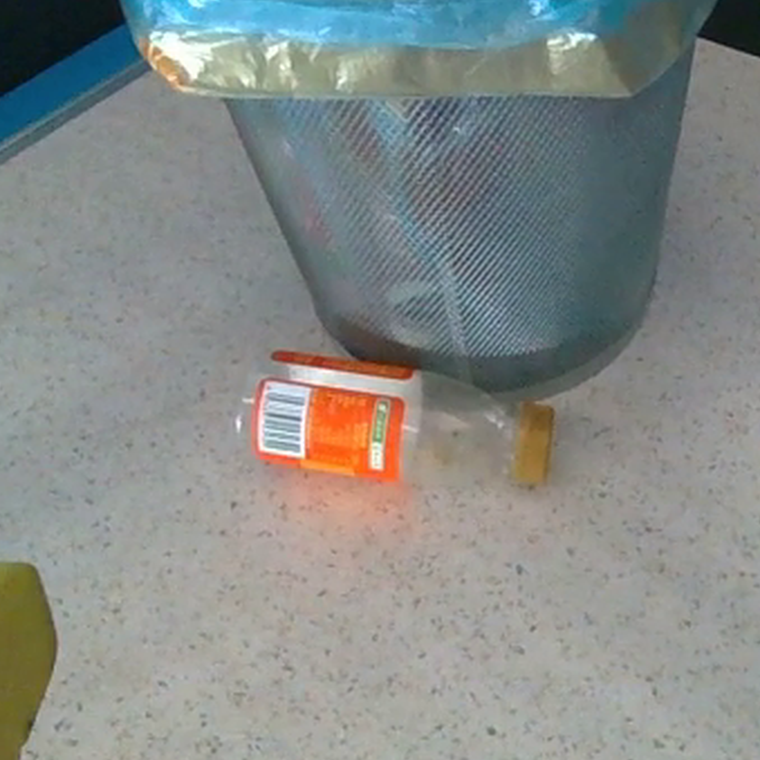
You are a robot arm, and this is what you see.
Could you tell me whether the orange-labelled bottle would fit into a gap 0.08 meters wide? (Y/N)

Y

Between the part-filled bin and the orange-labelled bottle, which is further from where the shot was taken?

the orange-labelled bottle

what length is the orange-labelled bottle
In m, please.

roughly 0.154 meters

